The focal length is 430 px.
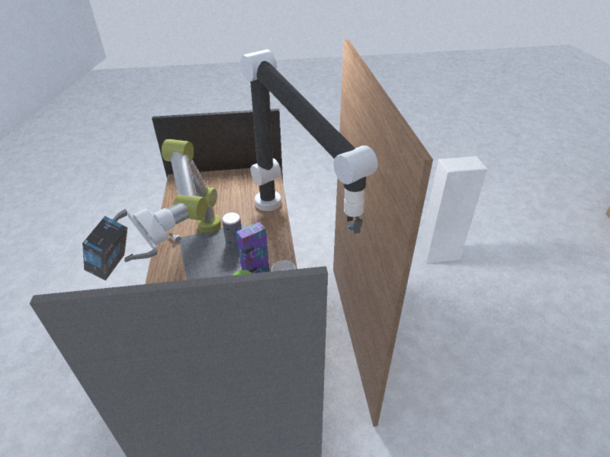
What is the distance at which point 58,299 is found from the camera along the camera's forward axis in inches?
30.59

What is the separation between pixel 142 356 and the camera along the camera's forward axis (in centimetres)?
91.0

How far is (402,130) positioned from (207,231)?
2.829 feet

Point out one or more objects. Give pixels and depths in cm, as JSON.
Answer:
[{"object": "box", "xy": [253, 248], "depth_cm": 140.2}, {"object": "can", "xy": [231, 228], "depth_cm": 153.4}]

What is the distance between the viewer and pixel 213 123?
186.8 cm

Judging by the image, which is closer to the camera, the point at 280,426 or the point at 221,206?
the point at 280,426

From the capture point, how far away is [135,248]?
2738 mm

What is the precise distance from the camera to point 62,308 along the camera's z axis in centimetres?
78.8

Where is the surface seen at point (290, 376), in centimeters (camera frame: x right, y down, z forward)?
(-3.6, 35.6, 103.2)

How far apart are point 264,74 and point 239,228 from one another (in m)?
0.539

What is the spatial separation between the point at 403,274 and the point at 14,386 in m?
1.905

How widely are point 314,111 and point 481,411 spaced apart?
1.509 metres

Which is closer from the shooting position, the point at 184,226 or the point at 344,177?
the point at 344,177

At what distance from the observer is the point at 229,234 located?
155.2cm

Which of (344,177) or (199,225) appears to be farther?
(199,225)

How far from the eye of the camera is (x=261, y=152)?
1.620 metres

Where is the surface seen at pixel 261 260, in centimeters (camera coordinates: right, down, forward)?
(-14.6, 11.0, 145.8)

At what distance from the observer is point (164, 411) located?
105.7cm
